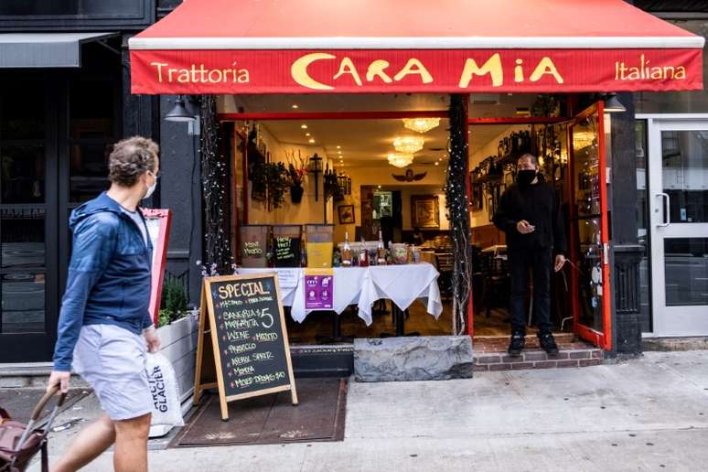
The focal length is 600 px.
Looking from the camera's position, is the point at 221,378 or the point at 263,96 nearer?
the point at 221,378

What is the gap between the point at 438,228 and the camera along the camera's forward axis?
16578 millimetres

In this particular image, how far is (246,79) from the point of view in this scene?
4.49 meters

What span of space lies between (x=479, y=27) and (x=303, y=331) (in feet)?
12.6

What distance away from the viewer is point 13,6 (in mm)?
5816

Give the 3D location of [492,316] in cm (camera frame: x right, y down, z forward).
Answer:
(184, 107, 799)

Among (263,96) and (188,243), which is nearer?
(188,243)

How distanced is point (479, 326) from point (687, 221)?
8.29 feet

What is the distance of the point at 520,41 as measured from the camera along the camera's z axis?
4516mm

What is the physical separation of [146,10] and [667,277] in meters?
5.92

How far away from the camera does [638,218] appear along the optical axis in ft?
20.4

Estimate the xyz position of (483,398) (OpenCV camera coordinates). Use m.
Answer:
(1.05, 1.32, 4.90)

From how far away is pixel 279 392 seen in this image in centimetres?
528

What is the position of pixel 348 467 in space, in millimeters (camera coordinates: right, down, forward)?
(-36, 1386, 3602)

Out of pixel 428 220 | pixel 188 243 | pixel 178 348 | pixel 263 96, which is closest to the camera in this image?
pixel 178 348

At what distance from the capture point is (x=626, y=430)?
13.5 feet

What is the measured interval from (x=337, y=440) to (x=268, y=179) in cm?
453

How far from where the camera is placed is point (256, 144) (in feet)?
25.0

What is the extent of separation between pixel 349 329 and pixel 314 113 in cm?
262

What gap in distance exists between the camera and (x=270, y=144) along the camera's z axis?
8695 mm

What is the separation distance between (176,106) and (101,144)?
1.21m

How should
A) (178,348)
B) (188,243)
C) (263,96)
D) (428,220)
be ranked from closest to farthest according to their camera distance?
(178,348), (188,243), (263,96), (428,220)
